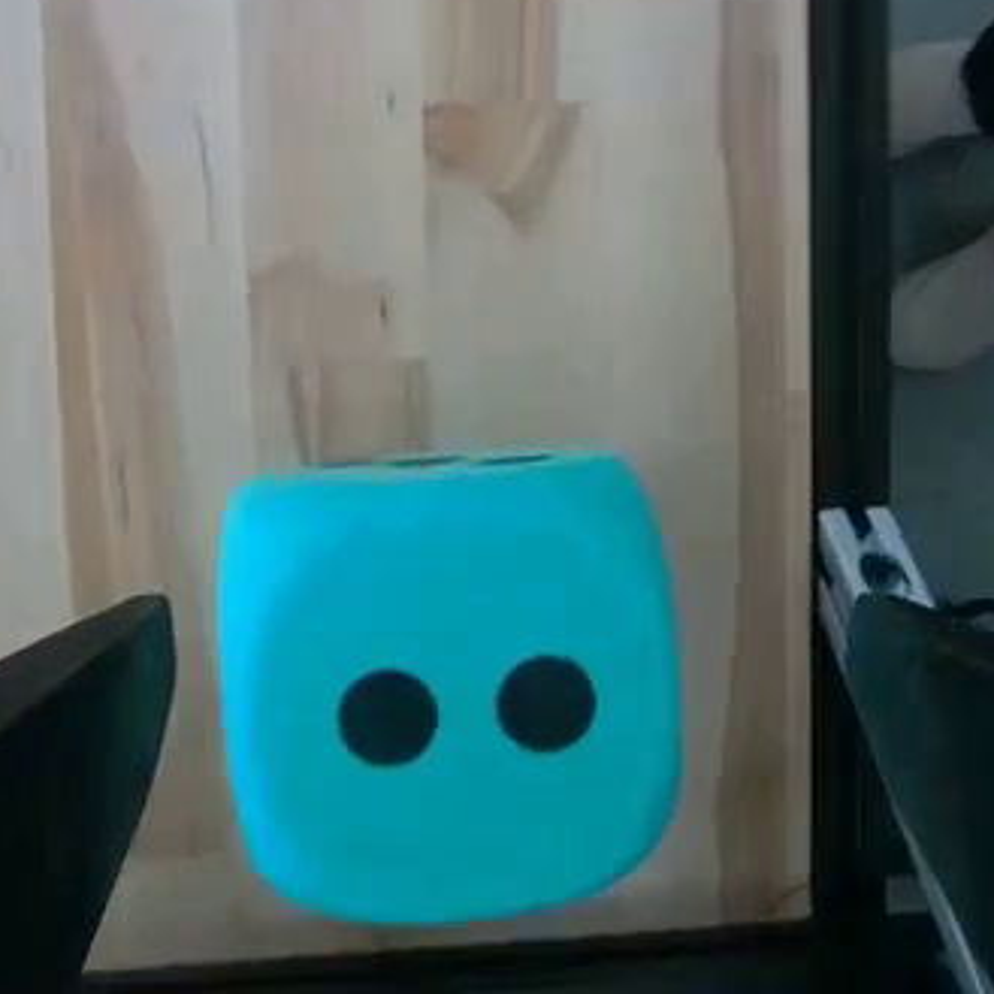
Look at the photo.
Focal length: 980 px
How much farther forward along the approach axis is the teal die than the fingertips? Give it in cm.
Roughly 4.3 centimetres.

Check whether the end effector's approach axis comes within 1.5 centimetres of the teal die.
no

